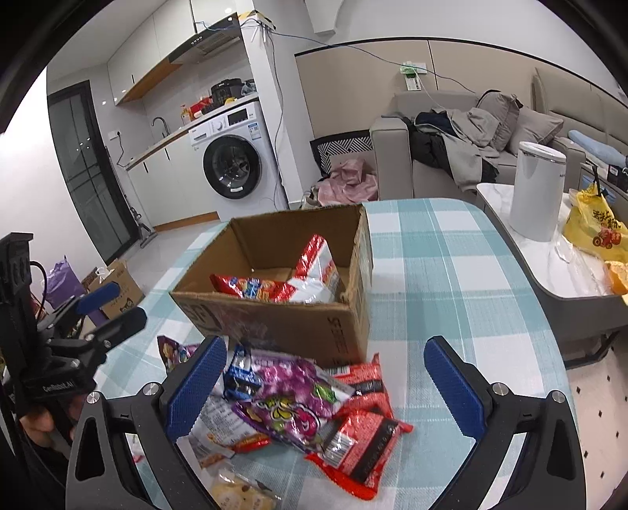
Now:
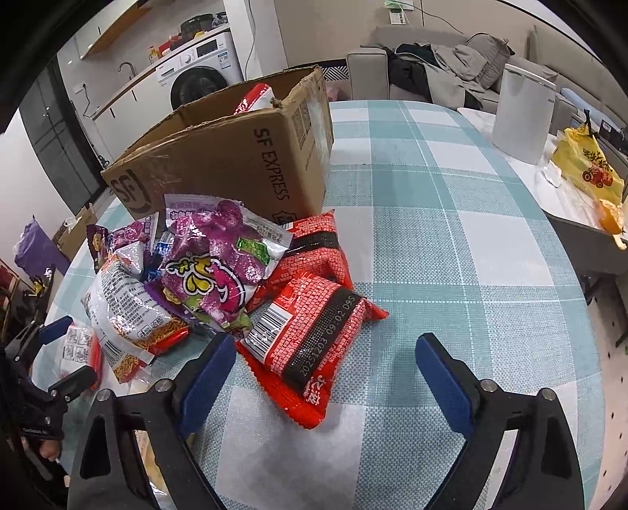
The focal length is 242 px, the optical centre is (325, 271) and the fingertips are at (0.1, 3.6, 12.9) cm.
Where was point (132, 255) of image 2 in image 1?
[217, 383]
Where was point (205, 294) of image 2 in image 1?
[288, 420]
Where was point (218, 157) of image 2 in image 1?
[293, 323]
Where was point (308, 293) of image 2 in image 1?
[364, 425]
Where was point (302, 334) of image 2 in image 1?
[363, 450]
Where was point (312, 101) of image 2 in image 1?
[362, 257]
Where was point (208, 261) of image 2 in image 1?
[291, 400]
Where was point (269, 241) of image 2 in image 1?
[336, 390]
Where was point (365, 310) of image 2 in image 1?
[400, 431]
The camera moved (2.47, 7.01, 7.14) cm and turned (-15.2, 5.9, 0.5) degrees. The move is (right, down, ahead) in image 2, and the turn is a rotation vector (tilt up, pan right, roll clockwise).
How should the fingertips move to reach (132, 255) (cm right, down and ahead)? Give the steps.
In image 1: (217, 383)
Lens distortion: too large to triangulate
Estimated depth ≈ 15.5 cm
Right of the camera ≈ -16.3 cm
Down from the camera ≈ -1.4 cm
Offset = (right, down, depth) - fingertips = (-16.3, -1.4, 15.5) - (0.1, 3.6, 12.9) = (-16.4, -5.0, 2.6) cm
Would closing now pinch that exact spot? no
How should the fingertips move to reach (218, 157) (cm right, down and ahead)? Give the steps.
In image 1: (293, 323)
Lens distortion: too large to triangulate
Estimated depth ≈ 14.5 cm
Right of the camera ≈ -7.6 cm
Down from the camera ≈ -8.1 cm
Offset = (right, down, depth) - fingertips = (-7.6, -8.1, 14.5) - (0.1, 3.6, 12.9) = (-7.7, -11.7, 1.6) cm
Would closing now pinch that exact spot? no
